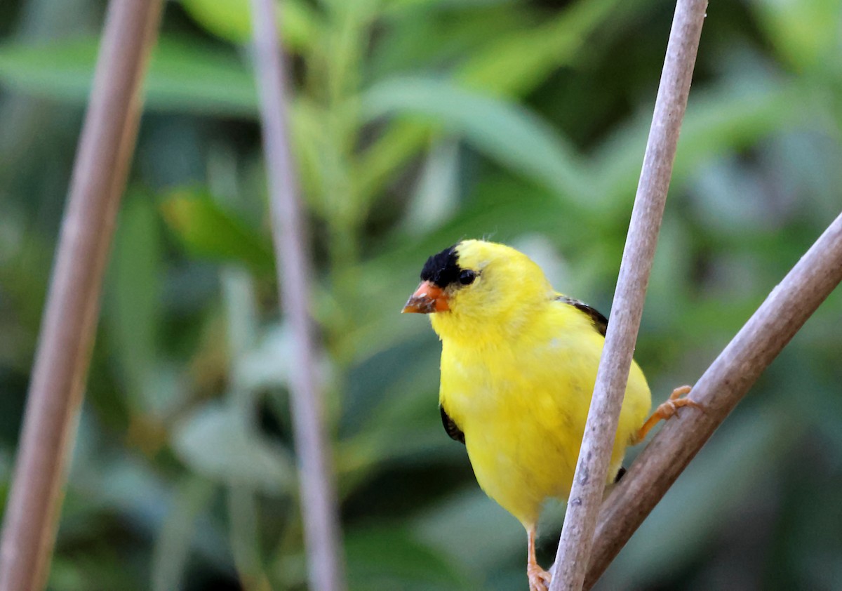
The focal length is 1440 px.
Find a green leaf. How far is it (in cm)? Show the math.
Position in the image: (485, 128)
Opposite edges: (380, 83), (586, 185)
Size in the image = √((586 − 380)² + (185 − 83)²) = 230 px
Physical size ≈ 7.0 cm
Distance = focal length × physical size / size in the image = 1440 × 7.0 / 230 = 43.8 cm
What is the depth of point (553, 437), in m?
0.32
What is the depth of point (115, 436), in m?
0.58
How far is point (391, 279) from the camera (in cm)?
46.7
